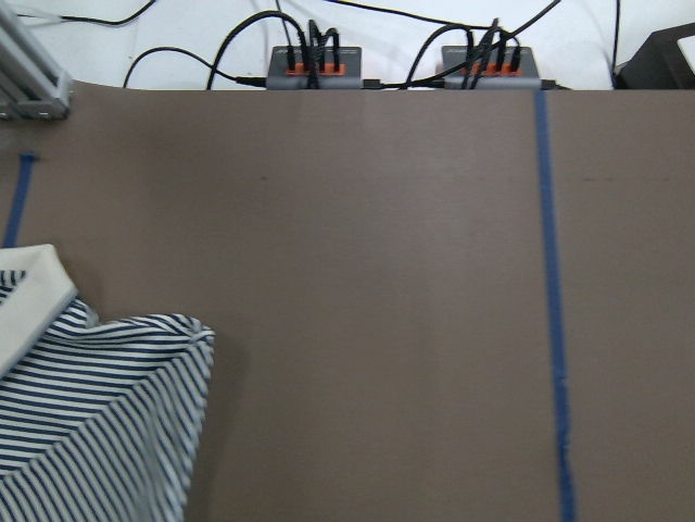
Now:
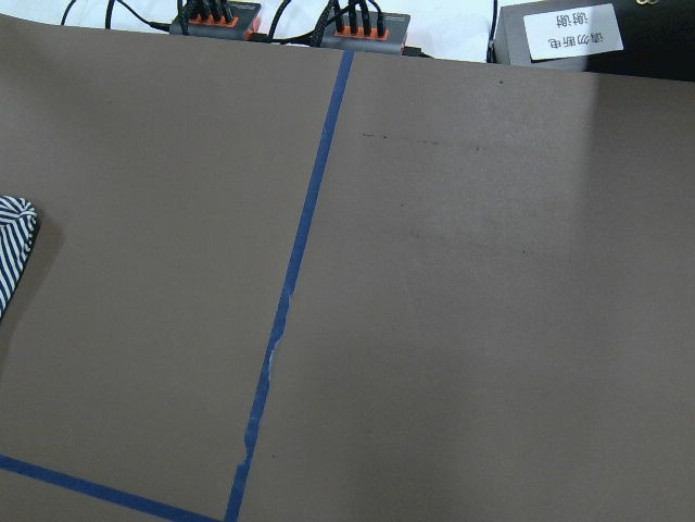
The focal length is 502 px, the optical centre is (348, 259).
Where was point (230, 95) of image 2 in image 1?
[413, 153]
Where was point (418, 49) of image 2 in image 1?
[552, 81]
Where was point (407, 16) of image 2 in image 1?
[529, 49]
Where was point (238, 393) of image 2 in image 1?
[542, 506]
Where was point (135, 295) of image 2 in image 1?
[371, 411]
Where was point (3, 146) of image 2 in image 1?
[127, 249]
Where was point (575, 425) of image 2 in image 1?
out of view
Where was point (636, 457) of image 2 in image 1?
out of view
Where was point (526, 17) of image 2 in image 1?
[680, 41]
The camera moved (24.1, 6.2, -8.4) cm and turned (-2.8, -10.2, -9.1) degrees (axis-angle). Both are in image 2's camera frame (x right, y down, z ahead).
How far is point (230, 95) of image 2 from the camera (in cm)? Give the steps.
Same point in image 1: (413, 153)
Lens distortion: small
With the camera's turn undone = (413, 153) rotated by (2.8, 10.2, 9.1) degrees = (527, 142)
Shift in x = 527 - 230 = 297 px
Pixels from centre = 527 - 348 = 179 px
Depth = (focal length * move right - pixels from centre * move ahead) / shift = (502 * 24.1 - 179 * (-8.4)) / 297 = (12098.2 - (-1503.6)) / 297 = 13601.8 / 297 = 45.8 cm
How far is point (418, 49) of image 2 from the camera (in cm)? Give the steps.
Same point in image 1: (552, 81)
Lens distortion: small
With the camera's turn undone = (552, 81) rotated by (2.8, 10.2, 9.1) degrees = (703, 80)
Shift in x = 703 - 418 = 285 px
Pixels from centre = 703 - 348 = 355 px
Depth = (focal length * move right - pixels from centre * move ahead) / shift = (502 * 24.1 - 355 * (-8.4)) / 285 = (12098.2 - (-2982)) / 285 = 15080.2 / 285 = 52.9 cm
